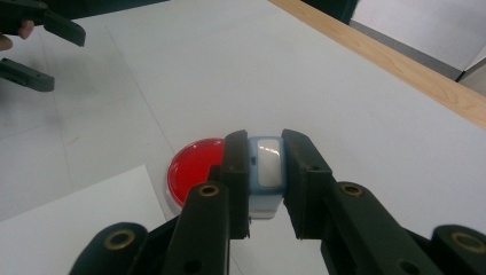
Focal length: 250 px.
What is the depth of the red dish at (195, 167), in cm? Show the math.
Real size ≈ 6.5 cm
Edge pixels: (170, 190), (217, 138)
Size in pixels = √((217 − 170)² + (190 − 138)²) = 70 px
Distance = focal length × real size / size in pixels = 250 × 6.5 / 70 = 23.2 cm
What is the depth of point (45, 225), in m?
0.19
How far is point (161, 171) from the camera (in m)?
0.23
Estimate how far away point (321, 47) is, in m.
0.37
